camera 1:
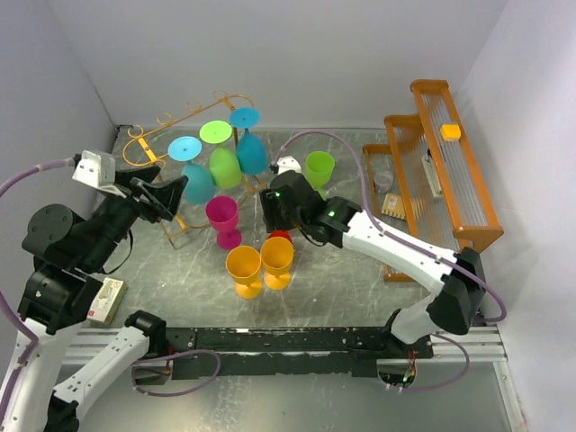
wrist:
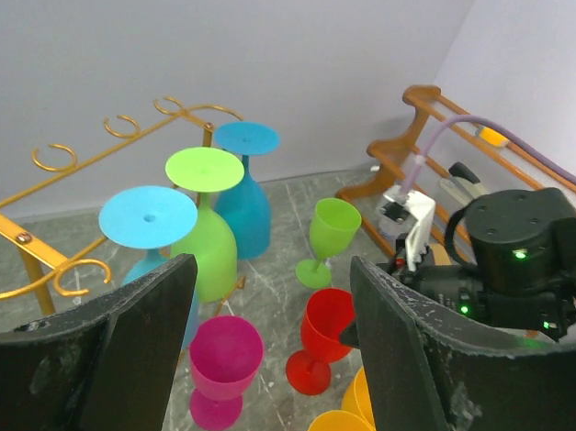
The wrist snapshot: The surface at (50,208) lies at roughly 70 centimeters from the camera.
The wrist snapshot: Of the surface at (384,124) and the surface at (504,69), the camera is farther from the surface at (384,124).
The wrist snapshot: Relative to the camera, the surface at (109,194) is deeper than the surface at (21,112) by 18 centimeters.
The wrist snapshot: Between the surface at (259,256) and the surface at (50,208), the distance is 42 centimeters.
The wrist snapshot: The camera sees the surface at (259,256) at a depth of 73 centimeters.
